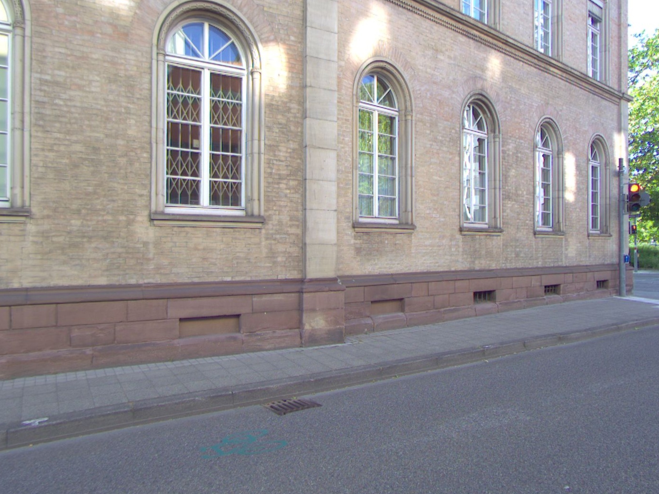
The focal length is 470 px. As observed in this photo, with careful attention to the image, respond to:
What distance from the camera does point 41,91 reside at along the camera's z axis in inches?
205

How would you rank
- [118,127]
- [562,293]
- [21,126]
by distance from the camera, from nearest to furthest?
[21,126]
[118,127]
[562,293]

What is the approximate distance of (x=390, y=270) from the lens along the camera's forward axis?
27.8 ft

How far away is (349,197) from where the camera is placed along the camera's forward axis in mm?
7833

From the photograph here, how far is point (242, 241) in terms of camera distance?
654 cm

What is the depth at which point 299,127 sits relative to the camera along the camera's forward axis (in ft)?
22.8

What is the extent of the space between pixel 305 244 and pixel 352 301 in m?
1.49

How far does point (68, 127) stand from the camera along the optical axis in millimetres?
5325

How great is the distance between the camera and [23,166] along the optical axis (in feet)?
16.7

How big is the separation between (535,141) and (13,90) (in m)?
11.5

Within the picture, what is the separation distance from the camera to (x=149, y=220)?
5807 mm

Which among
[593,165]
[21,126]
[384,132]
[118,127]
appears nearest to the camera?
[21,126]

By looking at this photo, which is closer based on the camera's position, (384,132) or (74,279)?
(74,279)

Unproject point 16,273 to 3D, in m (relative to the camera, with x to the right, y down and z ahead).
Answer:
(-3.50, 0.29, 5.09)

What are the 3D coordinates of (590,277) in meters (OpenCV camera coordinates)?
(7.45, 0.85, 13.81)

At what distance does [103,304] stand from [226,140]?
2840 mm

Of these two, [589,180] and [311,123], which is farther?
[589,180]

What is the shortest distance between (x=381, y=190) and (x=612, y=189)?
984 cm

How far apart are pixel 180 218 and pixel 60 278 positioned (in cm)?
155

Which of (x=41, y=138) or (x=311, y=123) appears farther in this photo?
(x=311, y=123)

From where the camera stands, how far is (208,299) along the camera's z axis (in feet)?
20.3

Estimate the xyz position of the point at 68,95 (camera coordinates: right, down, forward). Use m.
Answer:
(-3.05, -1.70, 5.31)

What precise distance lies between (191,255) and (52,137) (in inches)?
82.5
